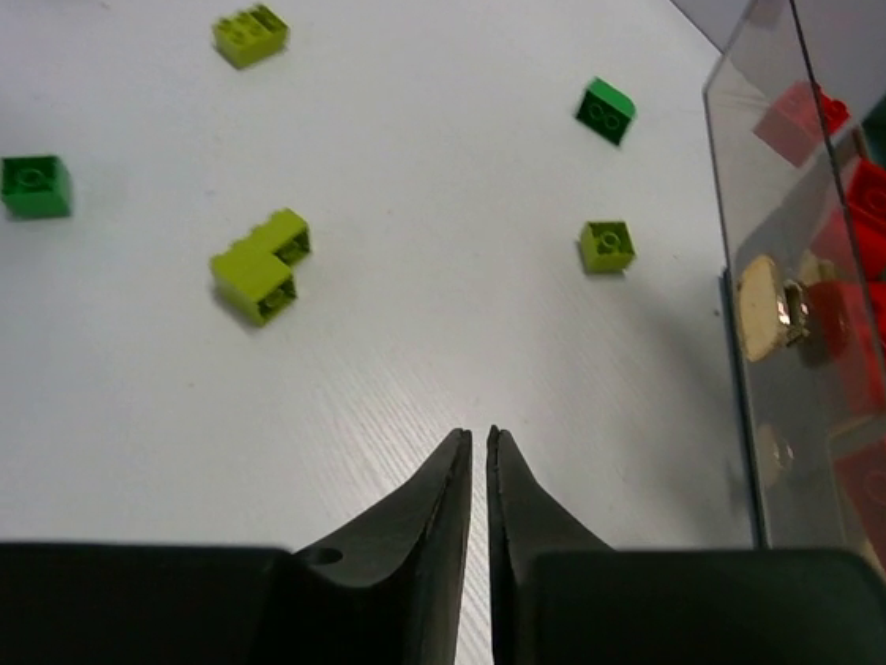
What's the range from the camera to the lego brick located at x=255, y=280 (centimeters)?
37.0 centimeters
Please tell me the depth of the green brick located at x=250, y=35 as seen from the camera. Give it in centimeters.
46.7 centimeters
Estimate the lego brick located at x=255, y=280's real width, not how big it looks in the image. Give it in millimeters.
47 millimeters
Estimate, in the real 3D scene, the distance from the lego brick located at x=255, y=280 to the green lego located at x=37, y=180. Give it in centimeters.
15.5 centimeters
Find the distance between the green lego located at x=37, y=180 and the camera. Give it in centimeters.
38.0 centimeters
